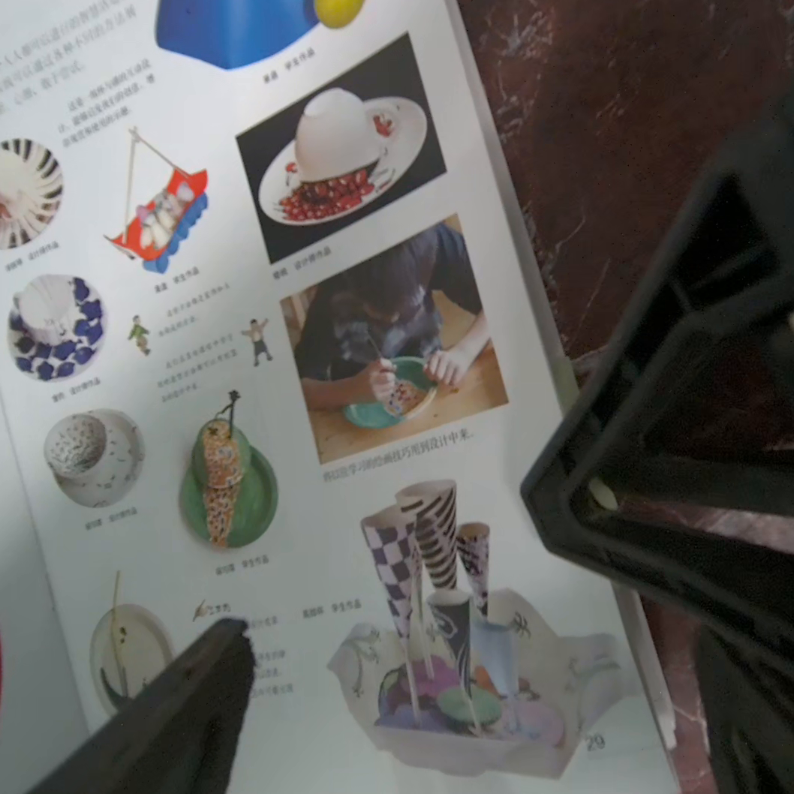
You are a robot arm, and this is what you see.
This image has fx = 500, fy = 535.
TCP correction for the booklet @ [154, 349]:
Left by 0.096 m, up by 0.019 m
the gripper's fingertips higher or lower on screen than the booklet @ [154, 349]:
Lower
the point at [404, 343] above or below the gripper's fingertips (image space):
Above
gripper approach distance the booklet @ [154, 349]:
0.075 m
